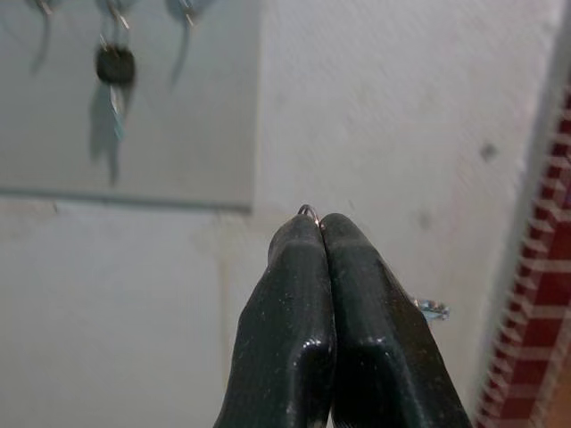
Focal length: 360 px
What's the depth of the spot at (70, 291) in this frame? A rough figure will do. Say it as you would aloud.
four hundred eleven millimetres
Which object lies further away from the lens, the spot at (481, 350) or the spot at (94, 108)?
the spot at (481, 350)
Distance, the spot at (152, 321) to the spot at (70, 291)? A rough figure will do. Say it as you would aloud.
ninety-six millimetres
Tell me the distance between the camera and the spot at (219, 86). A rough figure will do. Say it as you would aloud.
three hundred thirty-four millimetres
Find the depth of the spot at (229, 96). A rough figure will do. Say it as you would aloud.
three hundred thirty-seven millimetres
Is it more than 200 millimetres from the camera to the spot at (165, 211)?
yes
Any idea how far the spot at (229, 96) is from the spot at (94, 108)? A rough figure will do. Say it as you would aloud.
one hundred twenty-six millimetres
